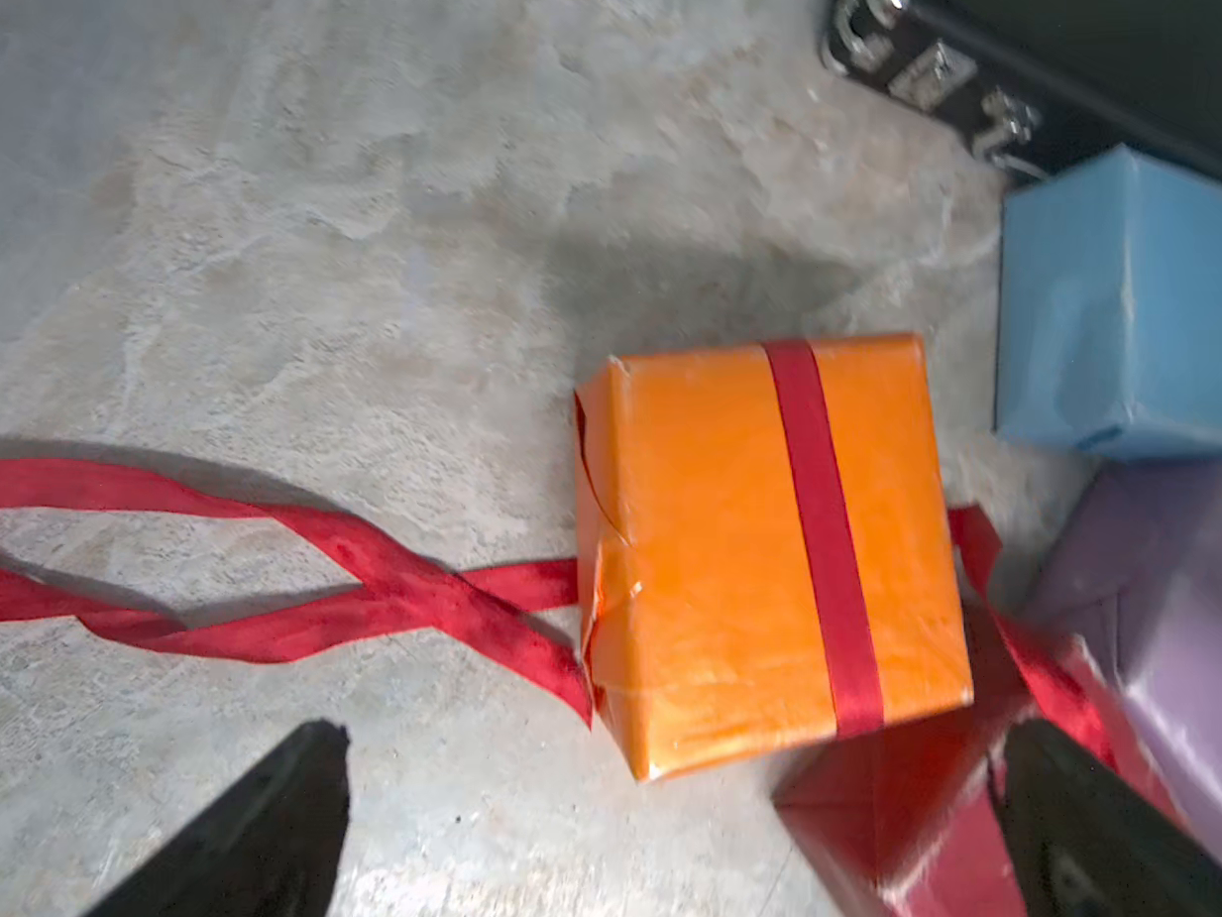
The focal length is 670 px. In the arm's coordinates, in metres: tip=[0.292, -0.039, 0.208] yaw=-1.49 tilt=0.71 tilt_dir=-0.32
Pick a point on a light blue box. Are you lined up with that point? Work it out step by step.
Light blue box: pixel (1157, 304)
Going straight down, the gripper lands at: (524, 577)
Offset right in the image ≈ 0.287 m
Offset up in the image ≈ 0.115 m
Image right, in the arm's axes = (cos(yaw), sin(yaw)) = (cos(-1.49), sin(-1.49)) = (0.081, -0.997)
Image up, in the arm's axes = (-sin(yaw), cos(yaw)) = (0.997, 0.081)
Move = offset right × image right + offset up × image up = 0.287 × (0.081, -0.997) + 0.115 × (0.997, 0.081) = (0.138, -0.277) m
New position = tip + move = (0.292, -0.039) + (0.138, -0.277) = (0.430, -0.316) m
Length of the move = √(0.138² + (-0.277)²) = 0.309 m
Lined up (within 0.02 m)? 0.309 ≥ 0.02, so no
